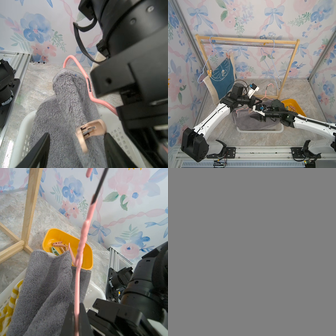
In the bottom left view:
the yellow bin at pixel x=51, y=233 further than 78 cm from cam No.
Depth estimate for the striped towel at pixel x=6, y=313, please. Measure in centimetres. 18.4 cm.
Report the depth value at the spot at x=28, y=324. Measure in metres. 0.158 m.
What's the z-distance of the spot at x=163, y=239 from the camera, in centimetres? 65.1 cm.
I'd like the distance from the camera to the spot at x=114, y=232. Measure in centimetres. 71.4 cm.
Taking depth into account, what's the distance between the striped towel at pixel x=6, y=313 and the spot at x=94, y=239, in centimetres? 69.3 cm.
